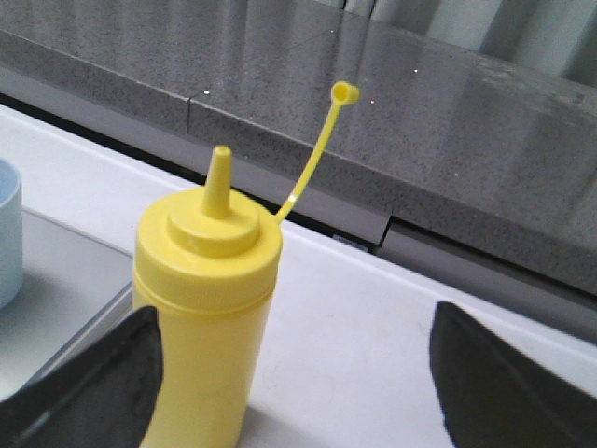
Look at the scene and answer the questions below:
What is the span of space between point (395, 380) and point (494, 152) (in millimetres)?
282

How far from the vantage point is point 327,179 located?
0.434 meters

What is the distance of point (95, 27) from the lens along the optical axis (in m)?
0.553

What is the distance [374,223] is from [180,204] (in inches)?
11.84

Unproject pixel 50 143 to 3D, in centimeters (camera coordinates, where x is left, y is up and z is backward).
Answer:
(26.8, 7.6, -50.6)

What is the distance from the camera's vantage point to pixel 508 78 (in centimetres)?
77.5

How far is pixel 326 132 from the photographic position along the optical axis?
22.4cm

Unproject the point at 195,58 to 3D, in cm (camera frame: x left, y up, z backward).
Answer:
(11.8, 18.2, -54.2)

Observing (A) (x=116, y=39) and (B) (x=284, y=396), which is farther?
(A) (x=116, y=39)

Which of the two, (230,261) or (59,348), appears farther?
(59,348)

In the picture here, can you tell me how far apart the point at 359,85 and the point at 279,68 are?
0.342 ft

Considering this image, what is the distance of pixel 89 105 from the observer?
0.512 m

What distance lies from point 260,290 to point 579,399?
5.11 inches

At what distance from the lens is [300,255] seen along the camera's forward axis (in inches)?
17.43

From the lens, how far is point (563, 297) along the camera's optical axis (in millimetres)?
422

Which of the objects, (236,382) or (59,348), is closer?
(236,382)

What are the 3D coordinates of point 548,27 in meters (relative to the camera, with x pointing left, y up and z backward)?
(-0.477, 0.350, -0.872)

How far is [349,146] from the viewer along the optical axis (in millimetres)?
439

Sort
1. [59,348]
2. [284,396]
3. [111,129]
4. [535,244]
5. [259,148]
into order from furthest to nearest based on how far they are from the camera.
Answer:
[111,129]
[259,148]
[535,244]
[284,396]
[59,348]

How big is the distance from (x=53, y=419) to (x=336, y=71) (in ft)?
1.953

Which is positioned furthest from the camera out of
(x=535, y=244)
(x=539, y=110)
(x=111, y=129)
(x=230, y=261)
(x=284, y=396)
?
(x=539, y=110)

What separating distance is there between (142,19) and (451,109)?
0.423 metres

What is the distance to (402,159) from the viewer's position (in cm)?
43.9
